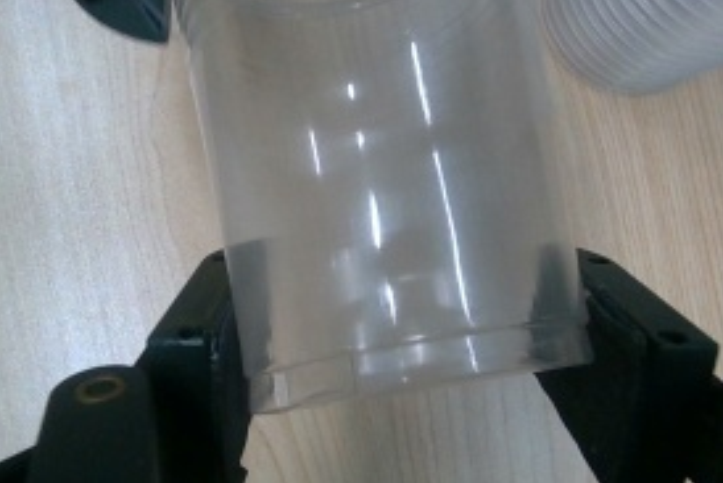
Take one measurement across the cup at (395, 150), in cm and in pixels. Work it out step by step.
True span ≈ 4.8 cm
Edge pixels: (215, 180), (545, 127)
Apparent span = √((545 − 215)² + (180 − 127)²) = 334 px
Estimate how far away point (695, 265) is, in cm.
21.0
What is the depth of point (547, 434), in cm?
20.2
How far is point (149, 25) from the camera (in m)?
0.094
